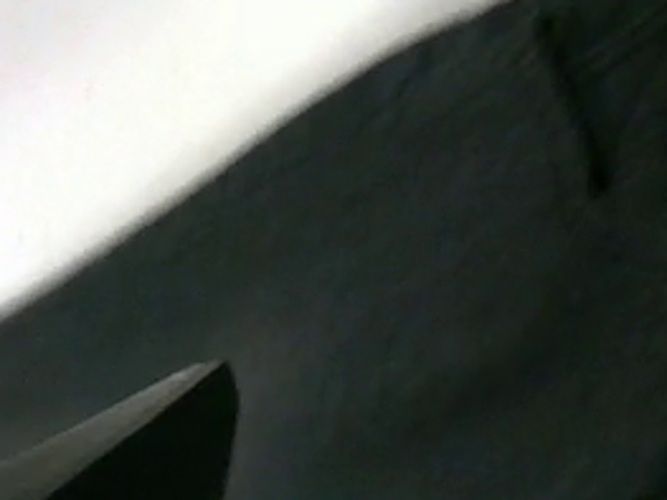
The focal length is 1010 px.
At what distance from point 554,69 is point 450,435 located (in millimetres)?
112

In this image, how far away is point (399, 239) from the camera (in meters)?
0.322

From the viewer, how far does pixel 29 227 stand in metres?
0.500

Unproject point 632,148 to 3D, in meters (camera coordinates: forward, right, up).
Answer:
(0.268, 0.082, 0.028)

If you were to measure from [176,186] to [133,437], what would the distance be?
0.314 meters

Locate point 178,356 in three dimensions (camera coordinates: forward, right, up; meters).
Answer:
(0.388, -0.056, -0.039)

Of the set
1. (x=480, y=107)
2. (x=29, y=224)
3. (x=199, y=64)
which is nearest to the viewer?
(x=480, y=107)

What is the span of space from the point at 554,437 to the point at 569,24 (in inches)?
4.80

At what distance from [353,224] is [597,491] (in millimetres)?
127

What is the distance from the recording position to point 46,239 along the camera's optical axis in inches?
19.18

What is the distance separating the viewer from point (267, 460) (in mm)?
341

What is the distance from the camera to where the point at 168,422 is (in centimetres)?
12.5

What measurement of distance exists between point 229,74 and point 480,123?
14.0cm

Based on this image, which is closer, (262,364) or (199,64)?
(262,364)

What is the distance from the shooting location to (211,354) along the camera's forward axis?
0.376 m

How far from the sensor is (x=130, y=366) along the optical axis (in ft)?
1.321

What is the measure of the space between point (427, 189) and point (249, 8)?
138 mm

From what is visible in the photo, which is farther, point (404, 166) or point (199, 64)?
point (199, 64)

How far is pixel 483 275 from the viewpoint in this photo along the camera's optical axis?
293 millimetres

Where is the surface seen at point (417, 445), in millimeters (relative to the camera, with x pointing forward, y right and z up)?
(300, 25, -58)

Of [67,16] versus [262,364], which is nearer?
[262,364]

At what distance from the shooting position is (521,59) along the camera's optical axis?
0.302 meters

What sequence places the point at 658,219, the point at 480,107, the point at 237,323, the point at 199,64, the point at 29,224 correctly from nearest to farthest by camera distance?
the point at 658,219
the point at 480,107
the point at 237,323
the point at 199,64
the point at 29,224
